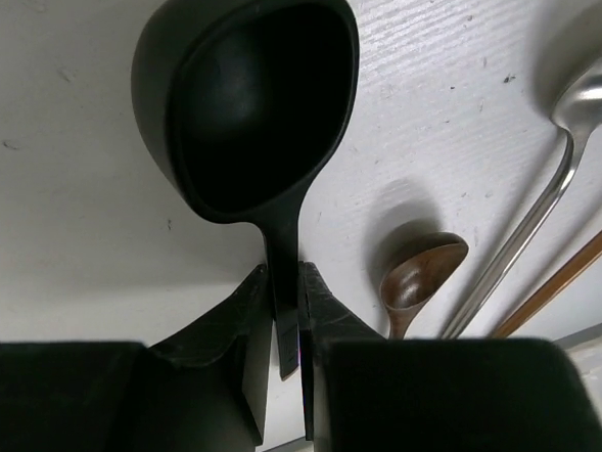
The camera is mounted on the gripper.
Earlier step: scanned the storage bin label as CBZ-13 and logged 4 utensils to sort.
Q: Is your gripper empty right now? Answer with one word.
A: No
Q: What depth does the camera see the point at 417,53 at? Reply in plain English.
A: Looks like 10.3 centimetres.
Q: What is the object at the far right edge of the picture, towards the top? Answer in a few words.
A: A shiny metal spoon
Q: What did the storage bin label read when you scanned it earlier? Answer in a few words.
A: CBZ-13
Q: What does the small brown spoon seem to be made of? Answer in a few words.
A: Dark wood
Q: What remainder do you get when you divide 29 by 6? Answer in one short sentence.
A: Dividing 29 by 6 leaves a remainder of 5.
